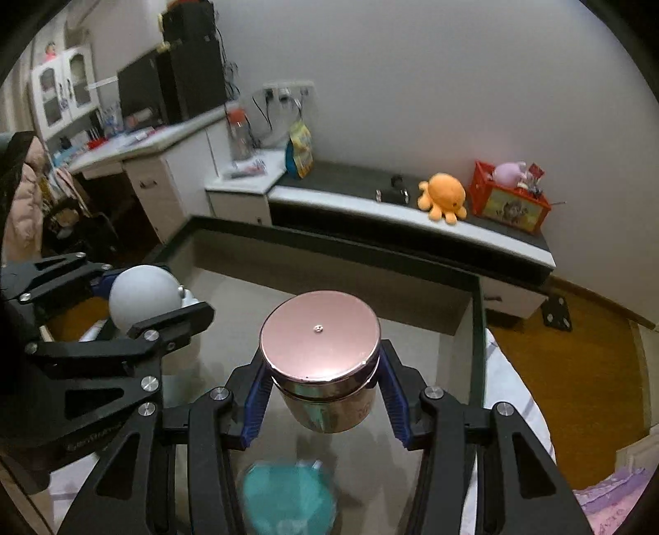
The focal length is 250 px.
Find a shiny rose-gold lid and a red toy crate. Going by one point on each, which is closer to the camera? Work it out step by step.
Shiny rose-gold lid: pixel (319, 342), depth: about 8.5 cm
Red toy crate: pixel (515, 208), depth: about 73.5 cm
Compare the depths: 8.5 < 73.5
Closer to the camera: shiny rose-gold lid
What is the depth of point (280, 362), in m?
0.08
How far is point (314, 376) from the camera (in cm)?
7.5
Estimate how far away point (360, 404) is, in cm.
9.4
